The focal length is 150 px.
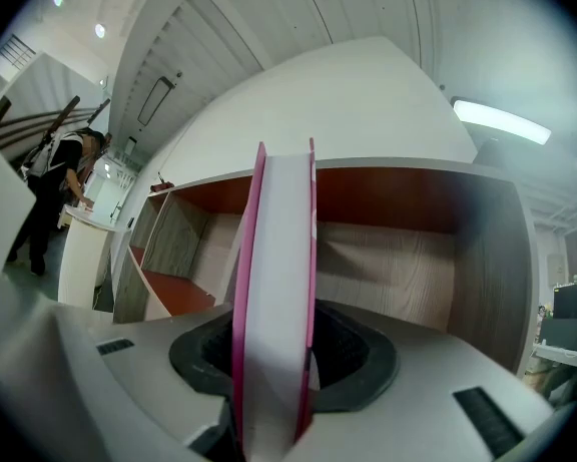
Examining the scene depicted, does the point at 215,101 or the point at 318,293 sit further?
the point at 215,101

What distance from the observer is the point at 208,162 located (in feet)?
1.955

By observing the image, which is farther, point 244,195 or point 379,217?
point 244,195

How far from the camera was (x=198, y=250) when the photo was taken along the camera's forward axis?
1.259 feet

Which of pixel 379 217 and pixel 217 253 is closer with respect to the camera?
pixel 379 217

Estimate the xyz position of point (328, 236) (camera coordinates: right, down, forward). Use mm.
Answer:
(65, 8, 245)

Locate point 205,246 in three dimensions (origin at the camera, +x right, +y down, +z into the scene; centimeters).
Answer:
(-22.2, 4.2, 37.5)

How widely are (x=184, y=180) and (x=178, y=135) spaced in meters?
1.588

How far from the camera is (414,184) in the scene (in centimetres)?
11.2

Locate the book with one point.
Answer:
[274, 290]

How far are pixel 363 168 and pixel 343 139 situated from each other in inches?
10.16

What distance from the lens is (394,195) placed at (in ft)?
0.450

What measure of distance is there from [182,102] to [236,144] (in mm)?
2194

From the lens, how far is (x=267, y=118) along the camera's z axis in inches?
20.01

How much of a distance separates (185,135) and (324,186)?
177.8 cm

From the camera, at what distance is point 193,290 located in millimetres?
302

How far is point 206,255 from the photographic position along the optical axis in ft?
1.187

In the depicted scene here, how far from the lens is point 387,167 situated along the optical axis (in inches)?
4.22
